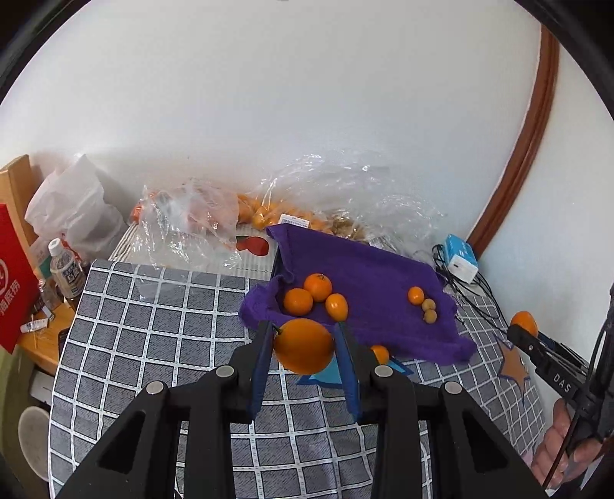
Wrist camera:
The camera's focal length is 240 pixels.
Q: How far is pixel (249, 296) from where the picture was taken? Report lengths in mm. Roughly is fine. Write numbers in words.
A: Two hundred eighty-three millimetres.
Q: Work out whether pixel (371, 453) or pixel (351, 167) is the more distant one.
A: Pixel (351, 167).
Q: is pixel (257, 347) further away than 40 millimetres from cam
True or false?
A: True.
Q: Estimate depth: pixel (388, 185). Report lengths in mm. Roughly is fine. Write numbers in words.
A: Four hundred ninety-eight millimetres.
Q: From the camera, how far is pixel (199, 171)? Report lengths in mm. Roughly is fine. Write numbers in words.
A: Four hundred forty-eight millimetres.
